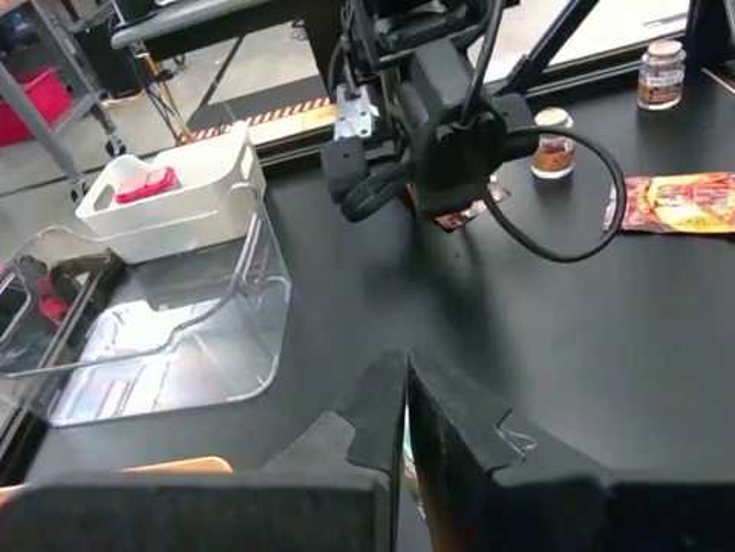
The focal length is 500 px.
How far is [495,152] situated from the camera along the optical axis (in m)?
0.311

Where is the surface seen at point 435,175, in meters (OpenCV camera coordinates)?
(0.043, -0.064, 0.316)

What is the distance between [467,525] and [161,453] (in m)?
0.382

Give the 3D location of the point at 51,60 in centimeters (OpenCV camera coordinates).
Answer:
(-194.1, -132.1, 299.8)

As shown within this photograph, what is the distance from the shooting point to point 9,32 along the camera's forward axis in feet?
9.642

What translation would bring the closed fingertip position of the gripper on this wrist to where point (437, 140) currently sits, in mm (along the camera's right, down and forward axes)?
(33, -100, 185)

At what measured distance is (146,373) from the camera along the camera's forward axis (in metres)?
0.453

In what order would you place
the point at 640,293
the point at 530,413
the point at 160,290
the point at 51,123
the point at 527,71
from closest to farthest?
the point at 530,413 < the point at 640,293 < the point at 160,290 < the point at 527,71 < the point at 51,123

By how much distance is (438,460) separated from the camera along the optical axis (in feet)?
0.253

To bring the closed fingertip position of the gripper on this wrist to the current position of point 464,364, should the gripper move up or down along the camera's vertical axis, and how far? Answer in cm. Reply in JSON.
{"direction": "down", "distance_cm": 4.6}

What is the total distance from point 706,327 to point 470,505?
357 millimetres

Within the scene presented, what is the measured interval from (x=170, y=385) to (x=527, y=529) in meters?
0.438

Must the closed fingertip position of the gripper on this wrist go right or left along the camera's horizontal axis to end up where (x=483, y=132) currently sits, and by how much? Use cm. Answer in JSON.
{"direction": "right", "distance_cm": 6.0}

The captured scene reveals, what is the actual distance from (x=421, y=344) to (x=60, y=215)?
10.273 feet

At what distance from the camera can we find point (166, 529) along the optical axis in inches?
1.39

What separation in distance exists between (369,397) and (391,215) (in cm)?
46.3

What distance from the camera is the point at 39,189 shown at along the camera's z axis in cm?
324.3

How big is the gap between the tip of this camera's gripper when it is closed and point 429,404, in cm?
2.9

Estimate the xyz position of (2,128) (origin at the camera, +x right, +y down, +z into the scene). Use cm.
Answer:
(-206.6, -83.6, 275.4)

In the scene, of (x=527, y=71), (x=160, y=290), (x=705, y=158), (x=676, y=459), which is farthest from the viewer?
(x=527, y=71)

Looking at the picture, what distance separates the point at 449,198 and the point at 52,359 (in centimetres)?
40.6

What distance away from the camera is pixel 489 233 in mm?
473

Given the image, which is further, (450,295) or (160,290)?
(160,290)

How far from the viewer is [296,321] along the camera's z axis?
0.455 m

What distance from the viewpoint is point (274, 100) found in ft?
9.970

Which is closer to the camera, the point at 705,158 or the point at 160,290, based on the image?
the point at 705,158

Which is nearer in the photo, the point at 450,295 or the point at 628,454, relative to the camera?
the point at 628,454
